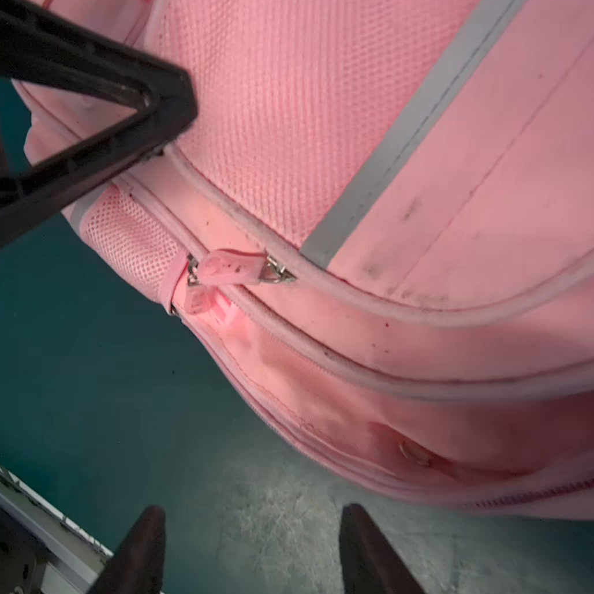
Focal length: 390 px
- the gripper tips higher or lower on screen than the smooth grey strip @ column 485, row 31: lower
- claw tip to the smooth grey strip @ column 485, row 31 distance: 14.2 centimetres
